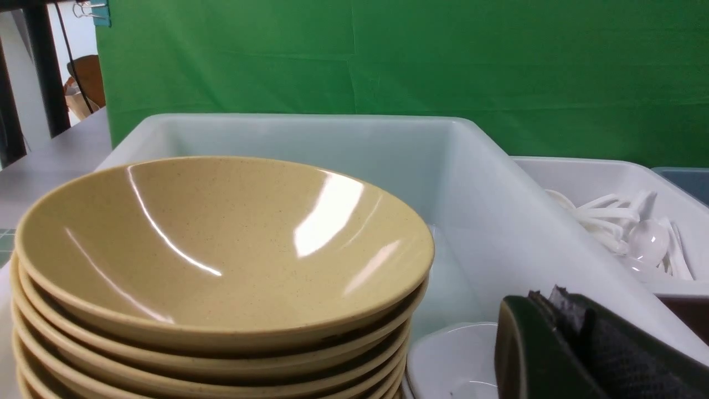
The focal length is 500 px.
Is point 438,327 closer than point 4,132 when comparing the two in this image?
Yes

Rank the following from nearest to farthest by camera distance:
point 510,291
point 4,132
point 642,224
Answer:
point 510,291
point 642,224
point 4,132

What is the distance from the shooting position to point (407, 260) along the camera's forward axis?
0.295 meters

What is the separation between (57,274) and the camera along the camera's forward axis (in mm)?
259

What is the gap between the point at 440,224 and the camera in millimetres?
673

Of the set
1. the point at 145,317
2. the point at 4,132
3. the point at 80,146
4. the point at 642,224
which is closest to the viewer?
the point at 145,317

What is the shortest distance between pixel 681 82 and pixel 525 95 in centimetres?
19.6

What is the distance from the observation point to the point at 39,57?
1167 millimetres

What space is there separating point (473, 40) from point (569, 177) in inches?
8.80

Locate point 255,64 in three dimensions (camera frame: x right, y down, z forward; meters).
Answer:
(-0.133, -0.186, 0.659)

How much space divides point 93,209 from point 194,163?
0.082 meters

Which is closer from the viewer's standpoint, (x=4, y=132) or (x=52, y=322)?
(x=52, y=322)

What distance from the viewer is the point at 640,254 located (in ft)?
1.818

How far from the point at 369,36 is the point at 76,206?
0.440 metres

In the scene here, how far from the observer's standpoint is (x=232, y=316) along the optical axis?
329mm

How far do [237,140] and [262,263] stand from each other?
0.307 m

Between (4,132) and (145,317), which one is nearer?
(145,317)

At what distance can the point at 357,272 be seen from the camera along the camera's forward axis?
0.334 m

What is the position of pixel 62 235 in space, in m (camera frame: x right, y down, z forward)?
(-0.164, 0.017, 0.281)

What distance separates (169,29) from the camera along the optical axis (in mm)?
644

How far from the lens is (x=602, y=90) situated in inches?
25.74

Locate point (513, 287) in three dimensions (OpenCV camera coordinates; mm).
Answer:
(144, 75, 460)

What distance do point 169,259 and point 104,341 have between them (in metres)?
0.145
